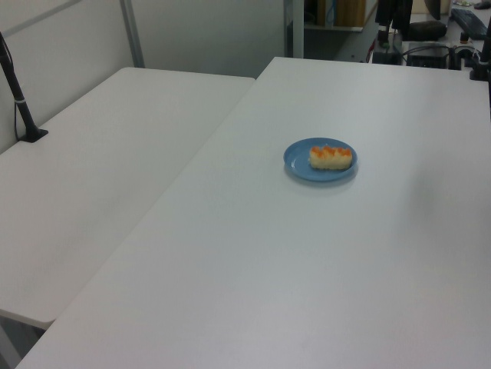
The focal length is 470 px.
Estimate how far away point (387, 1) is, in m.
0.978
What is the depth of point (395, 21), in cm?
110.2
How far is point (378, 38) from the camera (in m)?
1.044
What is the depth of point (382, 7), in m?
0.988
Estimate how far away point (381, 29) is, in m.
1.030
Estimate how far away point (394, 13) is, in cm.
101.1
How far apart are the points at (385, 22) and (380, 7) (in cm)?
3.3
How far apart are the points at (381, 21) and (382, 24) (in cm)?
0.8
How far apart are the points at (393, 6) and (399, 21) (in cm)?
9.0
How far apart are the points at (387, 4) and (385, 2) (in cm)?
0.5
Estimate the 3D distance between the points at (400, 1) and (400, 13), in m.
0.080
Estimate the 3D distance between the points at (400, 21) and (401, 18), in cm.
0.7
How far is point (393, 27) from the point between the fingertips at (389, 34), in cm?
4.3
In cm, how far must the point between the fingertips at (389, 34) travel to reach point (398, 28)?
4.4
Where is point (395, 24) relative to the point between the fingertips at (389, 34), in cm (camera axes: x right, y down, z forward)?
2.2, -2.9, 2.4
